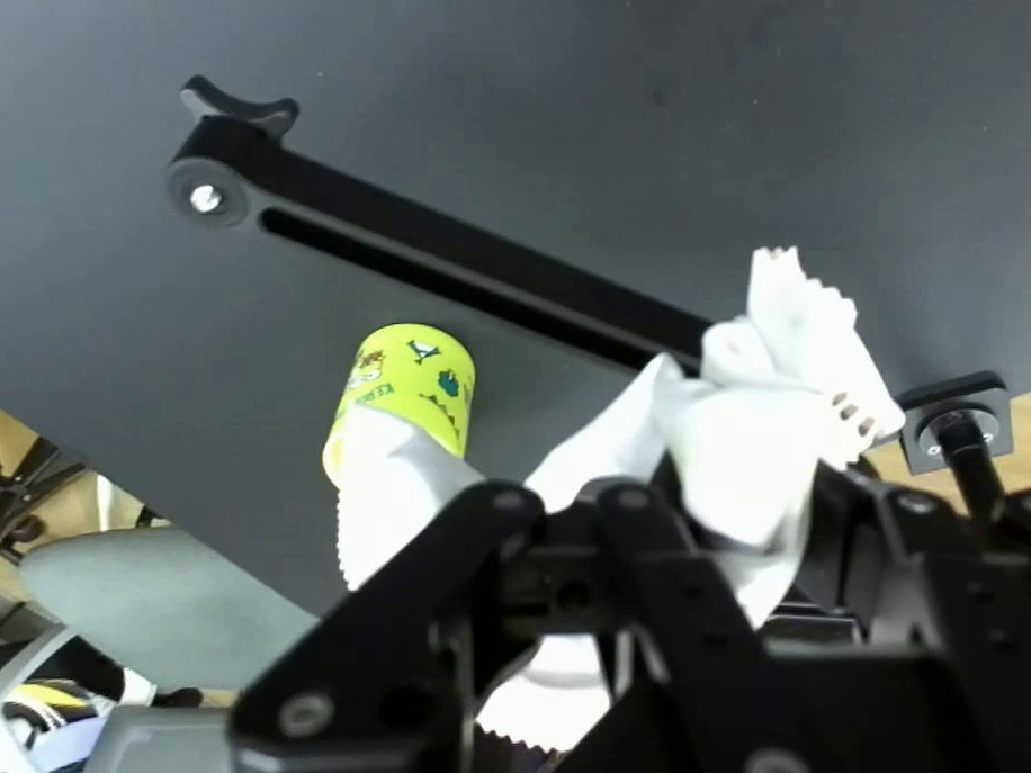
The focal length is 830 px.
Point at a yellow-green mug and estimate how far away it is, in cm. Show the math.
Position in the image: (413, 378)
Edge pixels: (343, 392), (469, 411)
Size in the image = sqrt((469 - 343)^2 + (411 - 392)^2) = 127 px
Actual size: about 8.3 cm
Depth = focal length * actual size / size in the image = 830 * 8.3 / 127 = 54.2 cm
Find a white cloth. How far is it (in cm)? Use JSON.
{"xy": [746, 448], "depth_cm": 14.7}
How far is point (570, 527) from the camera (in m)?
0.12
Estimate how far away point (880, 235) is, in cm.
52.4
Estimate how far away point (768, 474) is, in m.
0.14
